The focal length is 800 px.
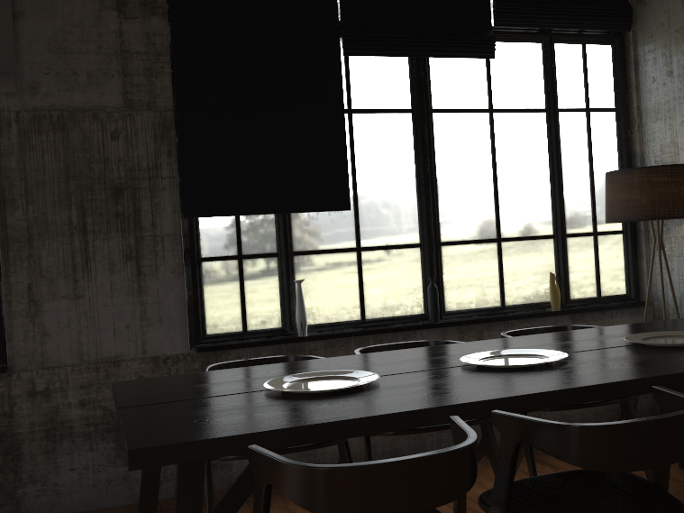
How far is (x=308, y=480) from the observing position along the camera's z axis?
235cm

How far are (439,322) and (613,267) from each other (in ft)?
5.66

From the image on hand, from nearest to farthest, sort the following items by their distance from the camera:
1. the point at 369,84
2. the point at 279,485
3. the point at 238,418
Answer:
the point at 279,485, the point at 238,418, the point at 369,84

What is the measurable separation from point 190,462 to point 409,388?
1025 mm

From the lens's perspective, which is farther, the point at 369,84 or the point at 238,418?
the point at 369,84

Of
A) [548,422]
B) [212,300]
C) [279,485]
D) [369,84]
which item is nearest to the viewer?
[279,485]

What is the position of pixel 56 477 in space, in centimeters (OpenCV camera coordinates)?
(-185, 143, 525)

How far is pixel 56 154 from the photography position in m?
5.26

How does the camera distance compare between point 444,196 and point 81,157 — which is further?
point 444,196

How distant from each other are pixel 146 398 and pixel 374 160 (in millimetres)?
3003

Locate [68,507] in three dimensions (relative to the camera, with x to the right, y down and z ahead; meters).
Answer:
(-1.78, 1.63, 5.27)

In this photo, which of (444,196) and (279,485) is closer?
(279,485)

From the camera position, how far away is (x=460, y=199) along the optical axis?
6254 mm

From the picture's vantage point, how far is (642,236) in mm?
6679

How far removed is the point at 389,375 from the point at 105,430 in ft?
8.02

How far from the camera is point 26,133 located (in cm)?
521

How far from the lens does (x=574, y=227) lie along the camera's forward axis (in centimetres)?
657

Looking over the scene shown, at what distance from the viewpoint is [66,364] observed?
5272 mm

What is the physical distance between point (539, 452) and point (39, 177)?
4015 millimetres

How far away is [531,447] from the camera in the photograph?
4765 millimetres

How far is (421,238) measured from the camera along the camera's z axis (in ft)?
20.2

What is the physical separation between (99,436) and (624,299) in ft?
14.0

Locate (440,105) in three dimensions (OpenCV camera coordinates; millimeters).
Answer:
(768, -1182, 6209)
